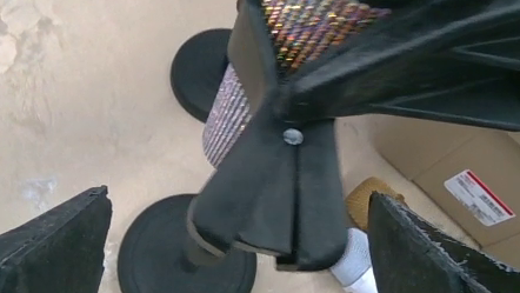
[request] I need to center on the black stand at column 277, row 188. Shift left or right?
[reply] Right!
